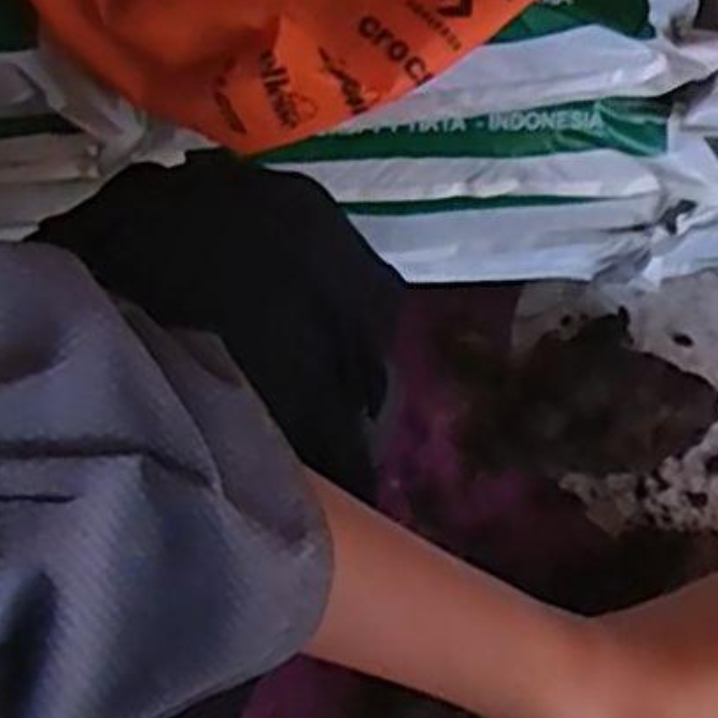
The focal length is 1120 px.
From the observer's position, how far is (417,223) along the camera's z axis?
0.680 m

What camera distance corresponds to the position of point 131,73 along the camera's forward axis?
513 millimetres

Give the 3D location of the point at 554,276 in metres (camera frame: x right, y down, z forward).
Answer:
(0.139, -0.060, 0.790)

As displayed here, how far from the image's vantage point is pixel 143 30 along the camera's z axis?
49.4cm

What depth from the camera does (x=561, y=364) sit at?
74.5cm

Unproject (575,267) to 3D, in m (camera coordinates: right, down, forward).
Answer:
(0.152, -0.065, 0.780)

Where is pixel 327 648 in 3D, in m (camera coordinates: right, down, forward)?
(-0.009, 0.080, 0.328)

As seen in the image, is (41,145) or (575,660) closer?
(575,660)

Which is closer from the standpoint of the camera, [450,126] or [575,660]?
[575,660]

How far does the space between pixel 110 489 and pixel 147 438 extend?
16mm

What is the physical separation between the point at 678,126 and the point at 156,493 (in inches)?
15.59

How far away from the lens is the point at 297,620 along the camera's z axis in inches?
12.62

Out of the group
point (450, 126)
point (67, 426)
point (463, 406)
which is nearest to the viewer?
point (67, 426)

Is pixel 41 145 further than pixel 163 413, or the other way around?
pixel 41 145

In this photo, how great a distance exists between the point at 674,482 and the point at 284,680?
291 millimetres

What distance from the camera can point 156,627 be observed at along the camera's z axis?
0.319 meters

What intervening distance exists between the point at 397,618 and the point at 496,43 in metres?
0.297

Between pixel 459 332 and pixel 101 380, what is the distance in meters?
0.503

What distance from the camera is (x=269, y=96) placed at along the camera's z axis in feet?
1.638

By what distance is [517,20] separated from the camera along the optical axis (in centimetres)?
50.9

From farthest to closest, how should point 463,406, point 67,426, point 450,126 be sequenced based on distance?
point 463,406
point 450,126
point 67,426

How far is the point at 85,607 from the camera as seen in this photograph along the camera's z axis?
308mm

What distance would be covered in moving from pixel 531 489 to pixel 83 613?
0.517 metres
